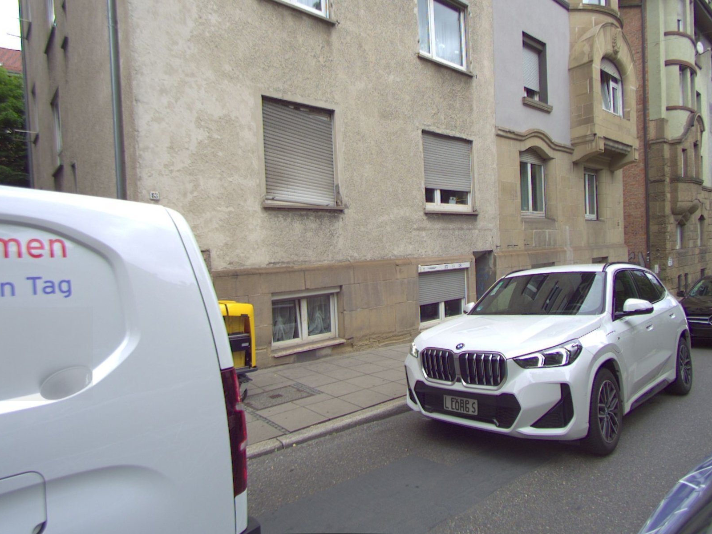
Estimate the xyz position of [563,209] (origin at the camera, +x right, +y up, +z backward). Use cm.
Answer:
(633, 168, -1364)

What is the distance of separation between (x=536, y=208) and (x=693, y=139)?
512 inches

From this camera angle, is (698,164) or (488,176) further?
(698,164)

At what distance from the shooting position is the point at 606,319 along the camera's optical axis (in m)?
4.19

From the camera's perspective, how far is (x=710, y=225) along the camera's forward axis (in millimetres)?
25314

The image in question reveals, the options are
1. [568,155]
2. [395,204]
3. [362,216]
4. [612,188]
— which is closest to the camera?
[362,216]

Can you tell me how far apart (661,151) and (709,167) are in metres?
7.92

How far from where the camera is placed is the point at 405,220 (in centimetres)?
897

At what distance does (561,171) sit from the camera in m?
13.6

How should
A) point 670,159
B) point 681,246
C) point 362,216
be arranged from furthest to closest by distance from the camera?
point 681,246 → point 670,159 → point 362,216

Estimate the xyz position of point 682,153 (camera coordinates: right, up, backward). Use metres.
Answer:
(14.81, 4.92, -20.49)

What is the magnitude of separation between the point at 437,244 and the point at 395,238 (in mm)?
1272

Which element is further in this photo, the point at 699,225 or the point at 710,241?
the point at 710,241

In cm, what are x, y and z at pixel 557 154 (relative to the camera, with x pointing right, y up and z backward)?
(606, 323, -1344)

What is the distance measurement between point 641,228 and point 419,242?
17018 mm

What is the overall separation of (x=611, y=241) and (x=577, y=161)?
366cm

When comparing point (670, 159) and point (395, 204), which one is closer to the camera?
point (395, 204)

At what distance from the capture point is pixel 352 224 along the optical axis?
318 inches

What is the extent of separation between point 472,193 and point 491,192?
0.65 m

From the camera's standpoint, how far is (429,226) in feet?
31.1

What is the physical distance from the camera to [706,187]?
970 inches

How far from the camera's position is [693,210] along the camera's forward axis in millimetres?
22264

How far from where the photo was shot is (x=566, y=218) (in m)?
13.8
